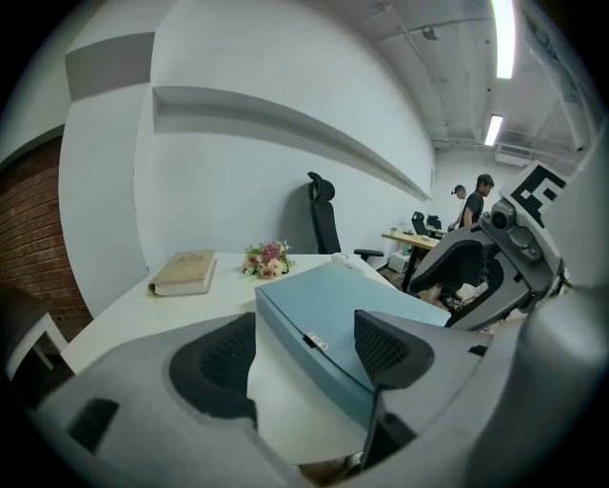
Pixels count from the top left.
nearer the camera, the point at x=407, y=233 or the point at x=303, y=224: The point at x=303, y=224
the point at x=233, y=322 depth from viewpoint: 71 mm
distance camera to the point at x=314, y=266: 523 mm
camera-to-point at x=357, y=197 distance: 1343 mm
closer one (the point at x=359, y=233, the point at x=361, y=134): The point at x=361, y=134
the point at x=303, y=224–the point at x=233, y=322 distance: 974 mm
